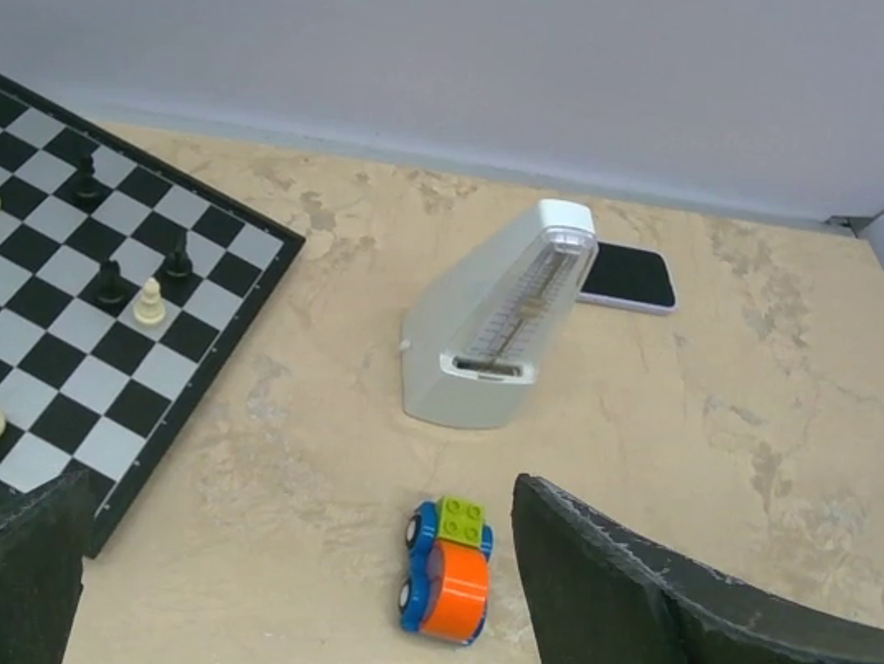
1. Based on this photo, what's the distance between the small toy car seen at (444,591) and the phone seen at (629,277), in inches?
It comes to 16.3 in.
